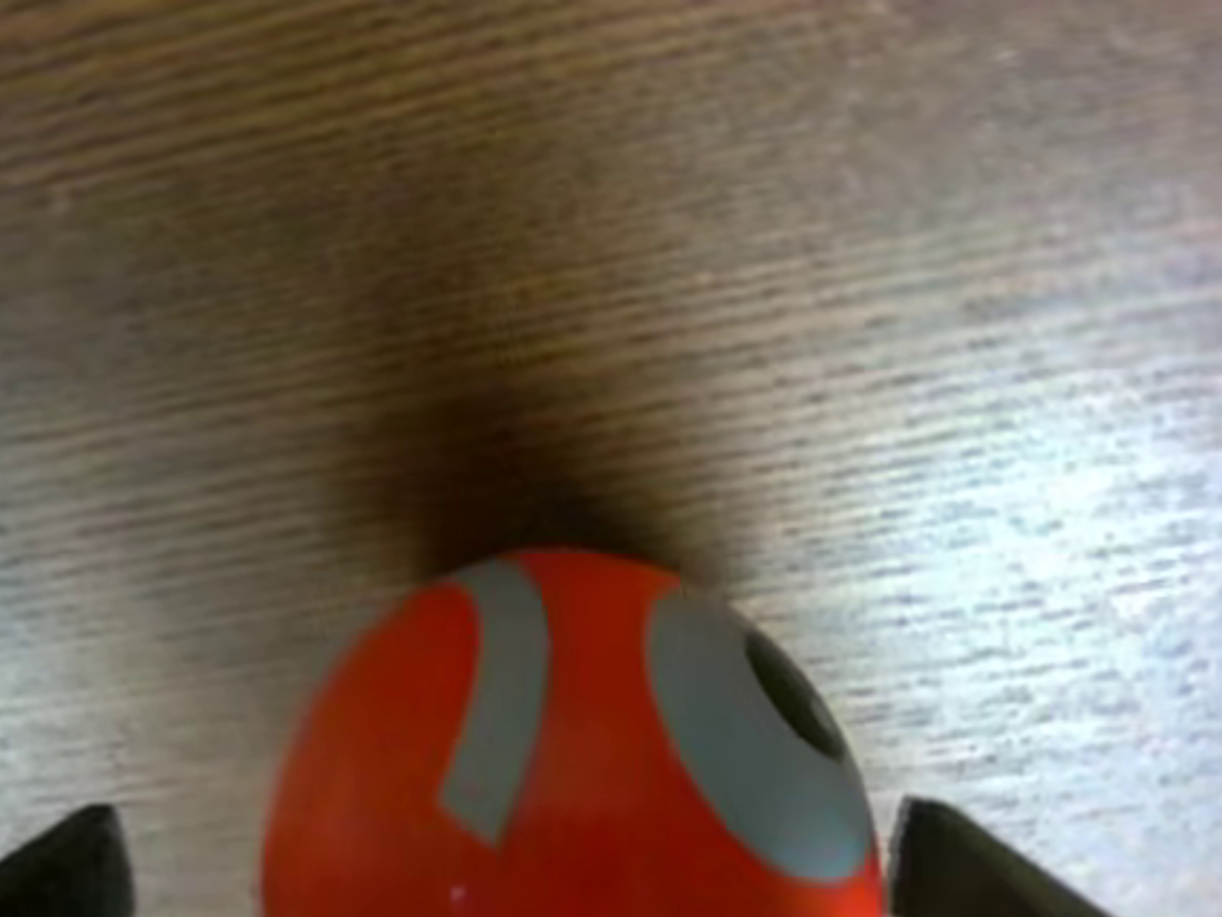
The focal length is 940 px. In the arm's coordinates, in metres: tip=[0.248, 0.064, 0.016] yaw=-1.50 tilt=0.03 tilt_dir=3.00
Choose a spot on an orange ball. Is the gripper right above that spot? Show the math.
Orange ball: pixel (574, 855)
Going straight down, the gripper lands at: (489, 686)
Gap right in the picture ≈ 0.007 m
Gap up in the picture ≈ 0.024 m (measured in the arm's xy plane; from this camera angle, the point appears below the landing spot)
Picture right, in the arm's axes = (cos(yaw), sin(yaw)) = (cos(-1.50), sin(-1.50)) = (0.071, -0.997)
Picture up, in the arm's axes = (-sin(yaw), cos(yaw)) = (0.997, 0.071)
Move = gap right × picture right + gap up × picture up = 0.007 × (0.071, -0.997) + 0.024 × (0.997, 0.071) = (0.024, -0.005) m
Goal = tip + move = (0.248, 0.064) + (0.024, -0.005) = (0.272, 0.059) m
Length of the move = √(0.024² + (-0.005)²) = 0.025 m
Lined up (within 0.02 m)? 0.025 ≥ 0.02, so no
